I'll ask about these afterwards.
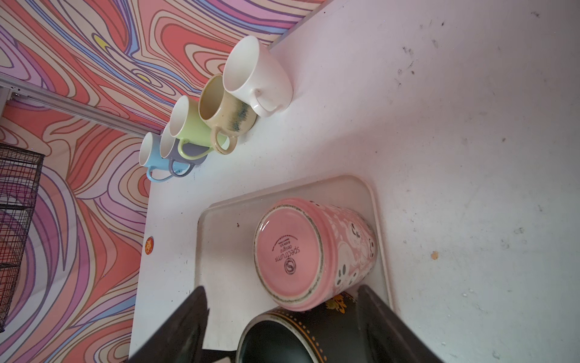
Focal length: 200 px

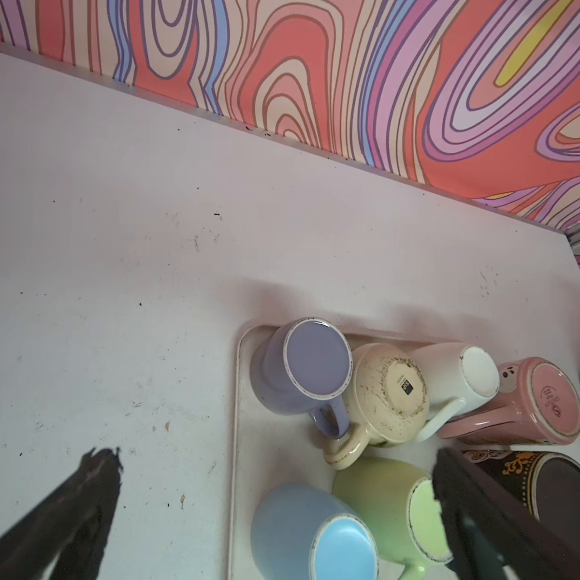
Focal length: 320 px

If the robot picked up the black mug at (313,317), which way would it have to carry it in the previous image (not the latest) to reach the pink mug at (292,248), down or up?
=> Up.
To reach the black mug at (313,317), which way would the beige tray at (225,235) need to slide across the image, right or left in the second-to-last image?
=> Right.
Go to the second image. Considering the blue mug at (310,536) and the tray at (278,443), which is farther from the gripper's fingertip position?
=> The tray.
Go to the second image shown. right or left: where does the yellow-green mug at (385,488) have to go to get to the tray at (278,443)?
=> Left.
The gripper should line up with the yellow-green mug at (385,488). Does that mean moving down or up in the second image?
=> Down.
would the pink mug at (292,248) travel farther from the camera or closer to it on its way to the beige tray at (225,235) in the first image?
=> Farther.
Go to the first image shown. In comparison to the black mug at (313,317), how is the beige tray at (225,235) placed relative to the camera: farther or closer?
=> Farther.
